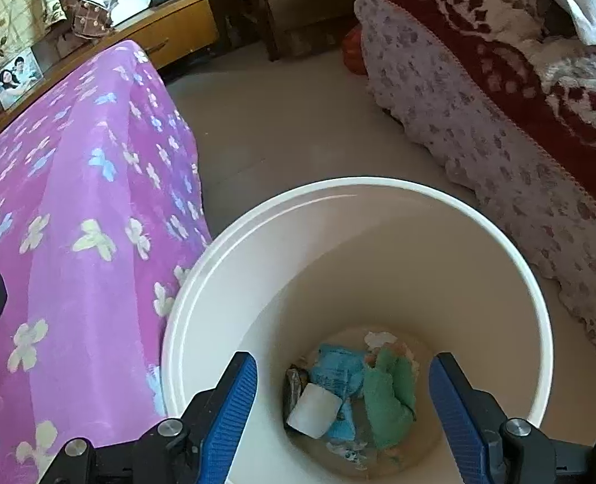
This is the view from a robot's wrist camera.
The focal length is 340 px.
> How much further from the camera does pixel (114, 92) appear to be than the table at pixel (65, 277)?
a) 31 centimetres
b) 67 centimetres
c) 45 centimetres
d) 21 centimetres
d
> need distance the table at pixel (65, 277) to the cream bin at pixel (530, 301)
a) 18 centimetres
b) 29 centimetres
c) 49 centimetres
b
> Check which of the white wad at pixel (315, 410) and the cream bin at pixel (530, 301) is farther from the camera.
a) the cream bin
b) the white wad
b
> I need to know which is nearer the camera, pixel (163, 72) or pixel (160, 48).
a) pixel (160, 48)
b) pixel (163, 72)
a
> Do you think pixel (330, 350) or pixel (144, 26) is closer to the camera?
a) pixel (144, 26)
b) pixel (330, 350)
b
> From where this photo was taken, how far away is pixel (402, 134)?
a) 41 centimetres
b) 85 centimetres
b
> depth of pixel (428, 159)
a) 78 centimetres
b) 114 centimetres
a
